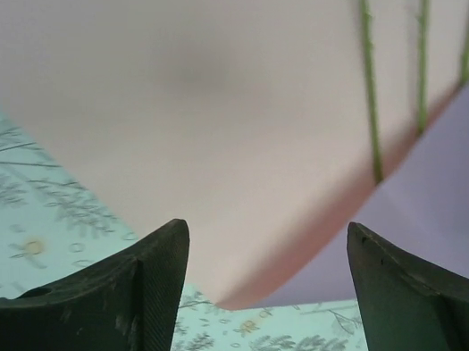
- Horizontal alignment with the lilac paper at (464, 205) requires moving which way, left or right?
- Right, no doubt.
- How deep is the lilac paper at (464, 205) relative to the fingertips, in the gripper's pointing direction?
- Around 104 millimetres to go.
